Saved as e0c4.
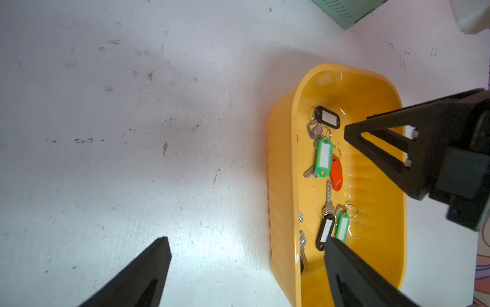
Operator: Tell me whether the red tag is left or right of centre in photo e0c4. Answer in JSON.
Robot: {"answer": "right"}
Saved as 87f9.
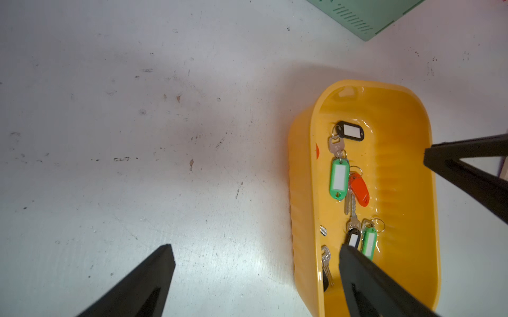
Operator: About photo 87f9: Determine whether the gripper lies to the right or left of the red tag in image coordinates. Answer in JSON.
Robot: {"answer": "left"}
